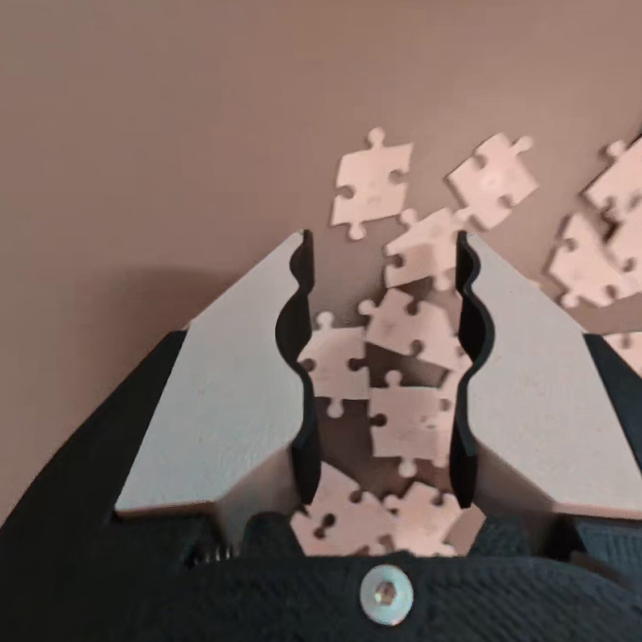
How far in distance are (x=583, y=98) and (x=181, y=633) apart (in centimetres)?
20.0

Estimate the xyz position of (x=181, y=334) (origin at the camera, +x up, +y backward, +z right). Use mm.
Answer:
(-2, -96, -26)

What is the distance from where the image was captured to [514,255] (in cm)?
17.1

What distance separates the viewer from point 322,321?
0.580 ft

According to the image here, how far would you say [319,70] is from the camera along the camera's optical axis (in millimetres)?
166

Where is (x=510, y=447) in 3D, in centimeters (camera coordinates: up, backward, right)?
(-1.9, -6.9, 3.0)

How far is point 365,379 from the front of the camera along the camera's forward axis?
179 millimetres

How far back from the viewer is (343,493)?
187 millimetres

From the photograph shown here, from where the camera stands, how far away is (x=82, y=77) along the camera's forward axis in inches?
6.75

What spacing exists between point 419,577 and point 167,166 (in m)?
0.163

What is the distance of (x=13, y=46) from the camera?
17.1cm

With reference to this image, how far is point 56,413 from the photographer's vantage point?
0.190 m

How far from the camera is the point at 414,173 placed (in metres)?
0.169

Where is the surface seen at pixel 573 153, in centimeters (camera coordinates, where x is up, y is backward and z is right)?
(6.7, -16.4, 10.1)
